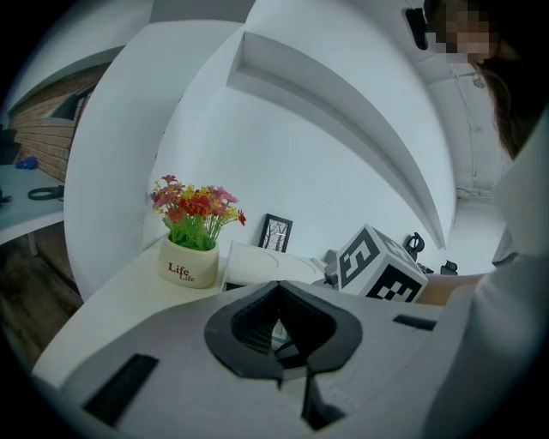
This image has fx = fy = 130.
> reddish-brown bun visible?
No
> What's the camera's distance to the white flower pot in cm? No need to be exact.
20
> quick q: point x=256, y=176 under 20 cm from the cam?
No
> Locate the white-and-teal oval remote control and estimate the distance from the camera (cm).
Not in frame
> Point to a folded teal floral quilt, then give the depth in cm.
Not in frame
